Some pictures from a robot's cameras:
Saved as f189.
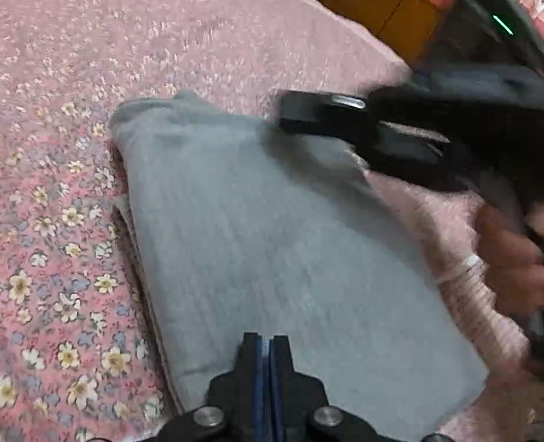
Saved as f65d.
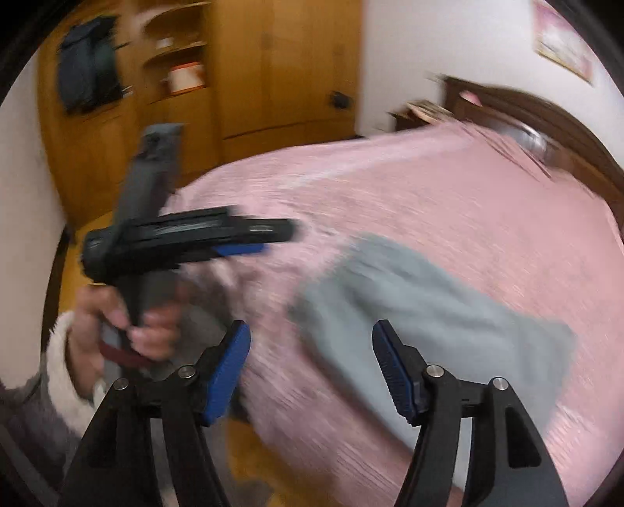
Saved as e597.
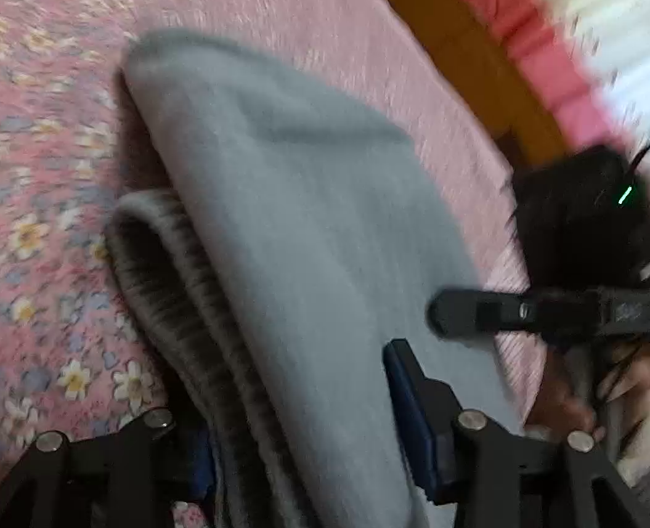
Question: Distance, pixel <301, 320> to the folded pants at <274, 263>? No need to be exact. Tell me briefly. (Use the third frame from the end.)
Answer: Approximately 3 centimetres.

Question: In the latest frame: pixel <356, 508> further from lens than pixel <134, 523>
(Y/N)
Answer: Y

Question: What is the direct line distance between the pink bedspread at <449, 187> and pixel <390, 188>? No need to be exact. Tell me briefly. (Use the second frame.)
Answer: My estimate is 17 centimetres.

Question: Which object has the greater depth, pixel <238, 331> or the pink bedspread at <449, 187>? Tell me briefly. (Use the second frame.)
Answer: Farther: the pink bedspread at <449, 187>

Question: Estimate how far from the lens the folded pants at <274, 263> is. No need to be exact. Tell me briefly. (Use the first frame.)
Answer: The depth is 15 centimetres.

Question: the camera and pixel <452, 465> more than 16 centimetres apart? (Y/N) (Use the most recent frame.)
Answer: N

